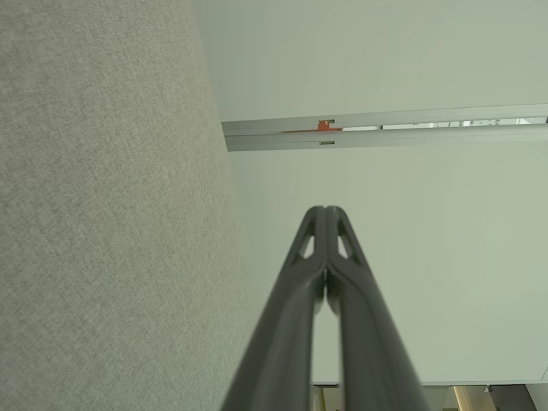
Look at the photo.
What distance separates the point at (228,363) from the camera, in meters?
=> 0.392 meters
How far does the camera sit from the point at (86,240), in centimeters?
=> 19.8 centimeters
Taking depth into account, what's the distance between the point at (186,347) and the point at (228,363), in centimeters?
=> 11.3 centimeters
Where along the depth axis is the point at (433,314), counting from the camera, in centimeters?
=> 94.4 centimeters
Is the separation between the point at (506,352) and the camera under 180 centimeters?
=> Yes
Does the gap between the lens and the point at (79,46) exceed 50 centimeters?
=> No
